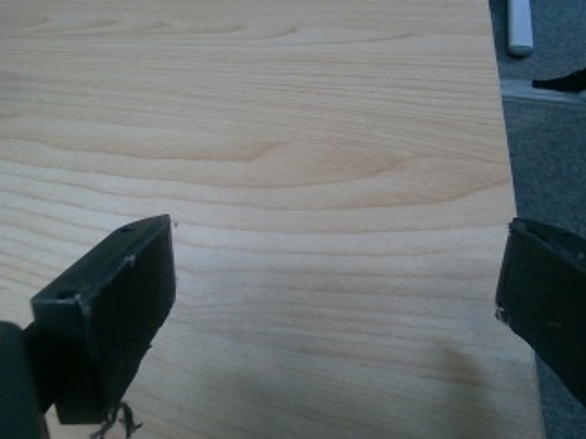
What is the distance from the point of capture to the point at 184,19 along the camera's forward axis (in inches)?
9.77

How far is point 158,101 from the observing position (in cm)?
19.6

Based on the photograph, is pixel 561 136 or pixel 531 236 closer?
pixel 531 236

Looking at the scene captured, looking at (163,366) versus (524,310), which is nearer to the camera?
(524,310)

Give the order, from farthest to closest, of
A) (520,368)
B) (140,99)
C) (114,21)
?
(114,21) > (140,99) > (520,368)

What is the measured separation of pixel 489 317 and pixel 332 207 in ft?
0.206

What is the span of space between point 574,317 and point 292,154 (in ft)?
0.384

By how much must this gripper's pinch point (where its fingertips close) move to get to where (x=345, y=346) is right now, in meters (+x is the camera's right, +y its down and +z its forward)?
(0.005, 0.030, 0.003)

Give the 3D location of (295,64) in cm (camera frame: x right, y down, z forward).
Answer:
(0.1, -8.1, 20.7)

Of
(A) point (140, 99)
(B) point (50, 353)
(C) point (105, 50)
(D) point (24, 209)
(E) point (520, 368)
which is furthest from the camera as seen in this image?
(C) point (105, 50)

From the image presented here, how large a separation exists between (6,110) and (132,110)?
0.068m

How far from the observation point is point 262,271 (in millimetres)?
133

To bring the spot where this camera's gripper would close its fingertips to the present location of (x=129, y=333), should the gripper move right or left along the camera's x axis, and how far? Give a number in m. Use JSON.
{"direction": "left", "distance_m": 0.040}

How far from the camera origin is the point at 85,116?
0.633 ft

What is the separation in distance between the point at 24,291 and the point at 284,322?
8.9 cm

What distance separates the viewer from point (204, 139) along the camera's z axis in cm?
17.5

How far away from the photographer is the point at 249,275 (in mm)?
132

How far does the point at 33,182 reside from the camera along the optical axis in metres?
0.167

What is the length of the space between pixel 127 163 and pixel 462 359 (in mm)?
146

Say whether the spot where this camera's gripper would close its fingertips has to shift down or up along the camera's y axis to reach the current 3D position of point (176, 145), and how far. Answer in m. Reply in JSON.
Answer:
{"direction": "up", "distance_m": 0.039}

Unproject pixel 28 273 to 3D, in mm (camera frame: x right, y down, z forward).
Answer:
(-92, 19, 139)

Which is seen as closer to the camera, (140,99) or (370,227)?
(370,227)

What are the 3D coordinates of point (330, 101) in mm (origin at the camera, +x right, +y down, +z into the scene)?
(18, -55, 186)

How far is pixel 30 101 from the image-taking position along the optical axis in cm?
20.4

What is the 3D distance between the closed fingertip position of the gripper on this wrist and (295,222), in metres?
0.033

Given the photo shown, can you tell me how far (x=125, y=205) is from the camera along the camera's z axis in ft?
0.508

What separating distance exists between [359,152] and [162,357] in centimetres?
10.6
